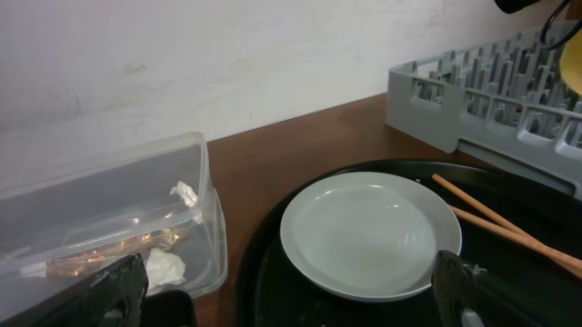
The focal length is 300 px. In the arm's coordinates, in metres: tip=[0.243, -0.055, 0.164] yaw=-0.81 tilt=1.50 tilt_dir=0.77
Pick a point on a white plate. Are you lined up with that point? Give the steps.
White plate: pixel (368, 223)
Spot straight below the gripper: below the image
Offset right in the image ≈ 0.067 m
Offset up in the image ≈ 0.198 m
Image right, in the arm's axes = (cos(yaw), sin(yaw)) = (cos(-0.81), sin(-0.81)) = (0.689, -0.724)
Image up, in the arm's axes = (-sin(yaw), cos(yaw)) = (0.724, 0.689)
Move = offset right · image right + offset up · image up = 0.067 · (0.689, -0.724) + 0.198 · (0.724, 0.689) = (0.190, 0.088) m
Goal = tip + move = (0.243, -0.055) + (0.190, 0.088) = (0.433, 0.033) m
Distance to move = √(0.190² + 0.088²) = 0.209 m
Lined up (within 0.02 m)? 0.209 ≥ 0.02, so no
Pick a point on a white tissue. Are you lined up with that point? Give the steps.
White tissue: pixel (165, 266)
Spot straight below the gripper: below the image
Offset right in the image ≈ -0.145 m
Offset up in the image ≈ 0.134 m
Image right, in the arm's axes = (cos(yaw), sin(yaw)) = (cos(-0.81), sin(-0.81)) = (0.689, -0.724)
Image up, in the arm's axes = (-sin(yaw), cos(yaw)) = (0.724, 0.689)
Move = offset right · image right + offset up · image up = -0.145 · (0.689, -0.724) + 0.134 · (0.724, 0.689) = (-0.003, 0.197) m
Goal = tip + move = (0.243, -0.055) + (-0.003, 0.197) = (0.240, 0.142) m
Distance to move = √((-0.003)² + 0.197²) = 0.197 m
Lined up (within 0.02 m)? 0.197 ≥ 0.02, so no
